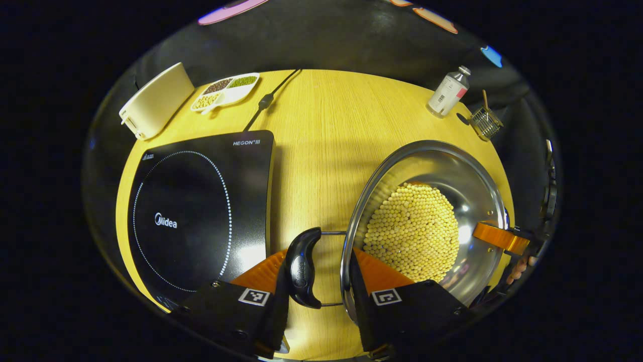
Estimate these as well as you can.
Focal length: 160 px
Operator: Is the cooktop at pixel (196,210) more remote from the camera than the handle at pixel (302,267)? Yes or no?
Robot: yes
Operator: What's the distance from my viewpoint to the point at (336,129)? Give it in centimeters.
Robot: The point at (336,129) sits about 24 centimeters away.
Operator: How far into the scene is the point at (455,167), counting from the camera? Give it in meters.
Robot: It's roughly 0.15 meters from the lens.
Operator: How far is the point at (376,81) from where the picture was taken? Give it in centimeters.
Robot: It's 31 centimeters away.
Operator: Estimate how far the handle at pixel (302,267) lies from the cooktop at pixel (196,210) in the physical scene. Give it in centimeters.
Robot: About 13 centimeters, straight-line.
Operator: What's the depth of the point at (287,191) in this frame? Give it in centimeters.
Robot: 20 centimeters or so.
